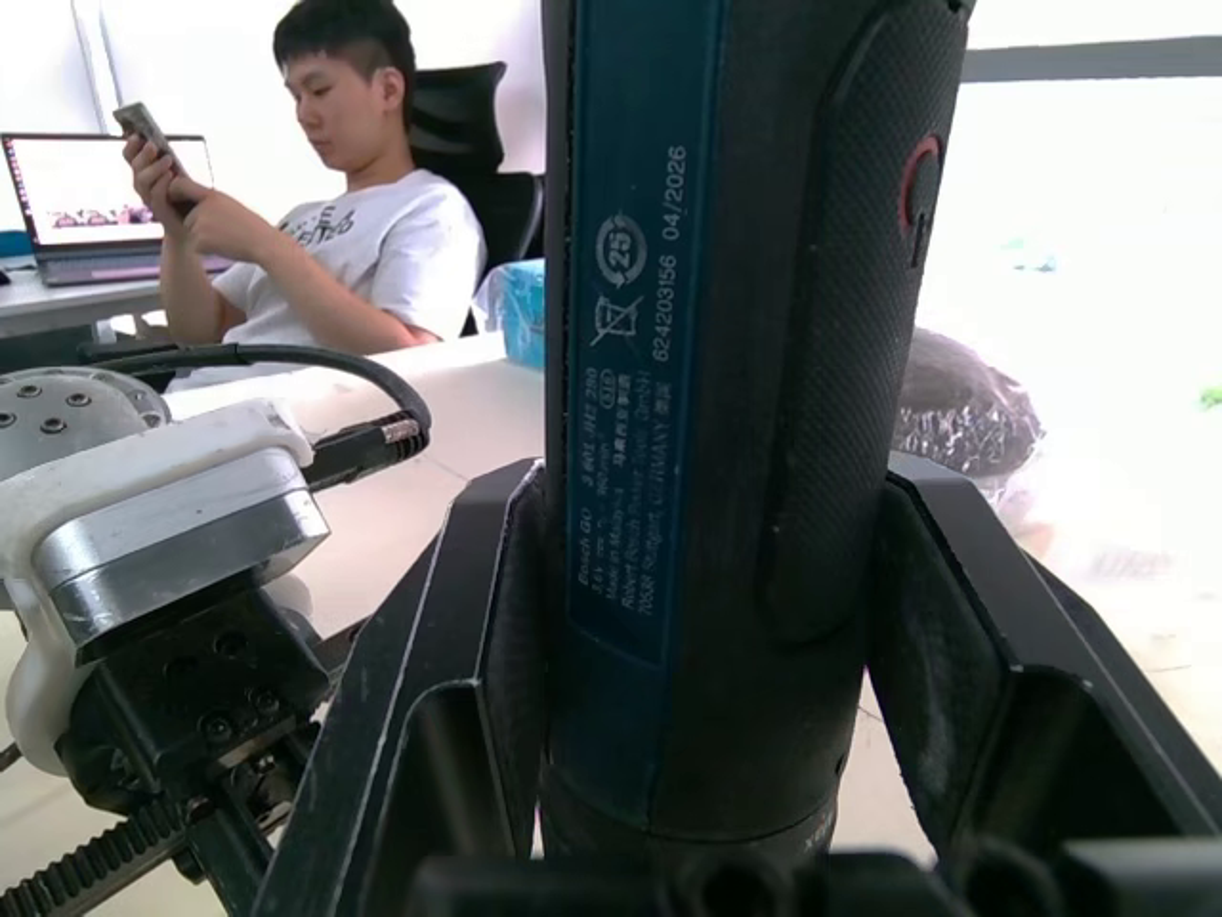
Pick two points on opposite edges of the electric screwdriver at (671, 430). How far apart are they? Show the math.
Physical size ≈ 3.1 cm
Edges: (549, 430), (891, 430)
Apparent size = 891 - 549 = 342 px
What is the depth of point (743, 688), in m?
0.073
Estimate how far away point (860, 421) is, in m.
0.065
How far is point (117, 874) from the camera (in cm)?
14.0
